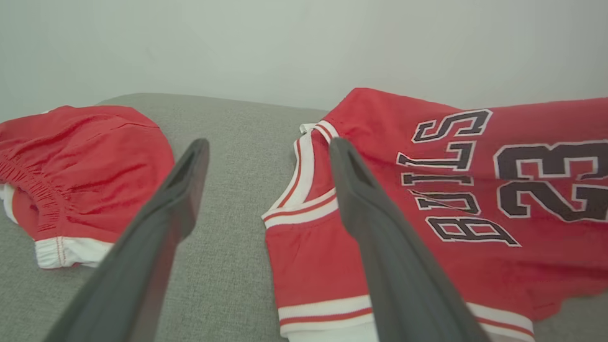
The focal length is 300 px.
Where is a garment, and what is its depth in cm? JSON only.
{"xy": [73, 162], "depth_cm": 27.0}
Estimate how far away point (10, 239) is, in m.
0.234
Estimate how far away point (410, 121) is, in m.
0.306
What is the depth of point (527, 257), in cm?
21.4
